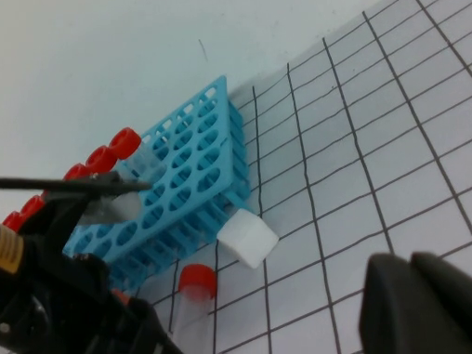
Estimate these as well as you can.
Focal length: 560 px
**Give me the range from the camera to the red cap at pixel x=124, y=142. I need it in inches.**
19.1 in

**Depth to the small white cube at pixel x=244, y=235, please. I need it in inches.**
15.9 in

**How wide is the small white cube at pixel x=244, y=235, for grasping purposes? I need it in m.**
0.037 m

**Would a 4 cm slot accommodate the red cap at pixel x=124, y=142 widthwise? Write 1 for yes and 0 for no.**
1

